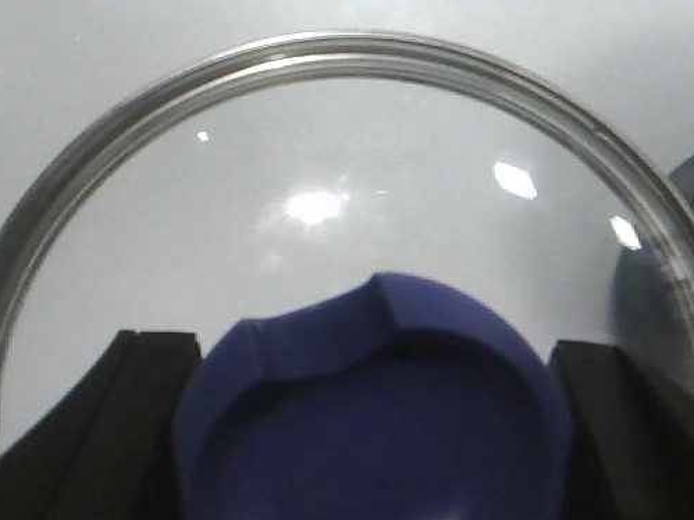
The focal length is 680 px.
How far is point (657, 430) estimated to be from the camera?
87 mm

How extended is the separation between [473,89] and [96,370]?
10.8cm

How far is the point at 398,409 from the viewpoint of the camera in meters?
0.088

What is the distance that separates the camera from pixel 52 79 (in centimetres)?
31.3

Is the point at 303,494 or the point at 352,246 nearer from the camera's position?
the point at 303,494

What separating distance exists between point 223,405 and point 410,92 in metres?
0.236

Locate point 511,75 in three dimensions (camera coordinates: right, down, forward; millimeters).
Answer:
(39, -43, 157)

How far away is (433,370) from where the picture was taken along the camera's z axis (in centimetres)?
8.7

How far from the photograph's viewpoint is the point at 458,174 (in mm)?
300

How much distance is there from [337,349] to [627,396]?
4.1cm

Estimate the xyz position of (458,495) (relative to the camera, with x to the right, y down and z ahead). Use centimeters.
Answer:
(1.4, 3.0, 8.7)

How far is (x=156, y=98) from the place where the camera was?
157 mm

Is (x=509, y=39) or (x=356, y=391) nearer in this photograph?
(x=356, y=391)

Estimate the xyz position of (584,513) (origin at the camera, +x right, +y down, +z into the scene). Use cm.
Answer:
(2.9, 3.1, 8.5)

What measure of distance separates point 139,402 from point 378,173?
8.86 inches

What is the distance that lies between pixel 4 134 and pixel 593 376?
29.6 centimetres

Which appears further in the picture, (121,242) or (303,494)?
(121,242)

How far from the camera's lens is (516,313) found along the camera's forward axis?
29.7cm

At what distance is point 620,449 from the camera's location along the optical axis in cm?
8.5

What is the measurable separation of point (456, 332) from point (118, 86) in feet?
0.886

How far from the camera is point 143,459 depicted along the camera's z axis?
8.2 centimetres
